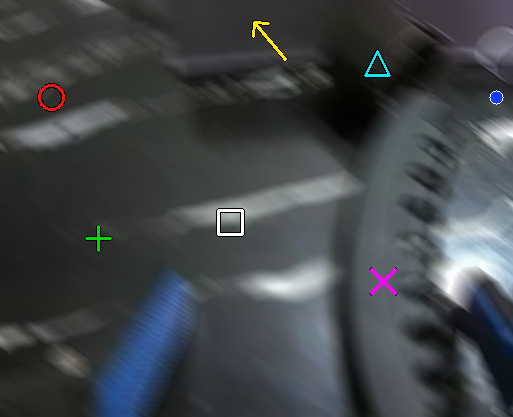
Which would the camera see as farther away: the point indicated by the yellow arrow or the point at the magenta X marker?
the point indicated by the yellow arrow
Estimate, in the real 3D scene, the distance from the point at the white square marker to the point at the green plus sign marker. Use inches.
1.9 inches
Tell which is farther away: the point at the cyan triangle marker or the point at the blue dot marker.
the point at the blue dot marker
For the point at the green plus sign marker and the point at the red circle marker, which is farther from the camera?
the point at the red circle marker
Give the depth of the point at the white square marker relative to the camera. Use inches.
5.5 inches
